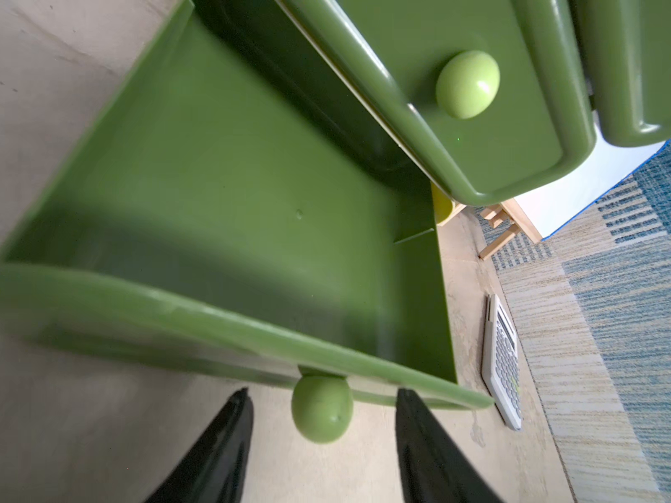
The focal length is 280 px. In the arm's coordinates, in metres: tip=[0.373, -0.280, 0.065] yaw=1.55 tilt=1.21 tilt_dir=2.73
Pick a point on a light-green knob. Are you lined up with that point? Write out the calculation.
Light-green knob: at (321, 409)
Going straight down, the gripper lands at: (328, 403)
Error right in the picture ≈ -0.001 m
Error up in the picture ≈ -0.002 m
Picture right, in the arm's axes = (cos(yaw), sin(yaw)) = (cos(1.55), sin(1.55)) = (0.021, 1.000)
Picture up, in the arm's axes = (-sin(yaw), cos(yaw)) = (-1.000, 0.021)
Move = error right × picture right + error up × picture up = -0.001 × (0.021, 1.000) + (-0.002) × (-1.000, 0.021) = (0.002, -0.001) m
Target = tip + move = (0.373, -0.280) + (0.002, -0.001) = (0.375, -0.281) m
Distance to move = √(0.002² + (-0.001)²) = 0.002 m
Lined up (within 0.02 m)? 0.002 < 0.02, so yes
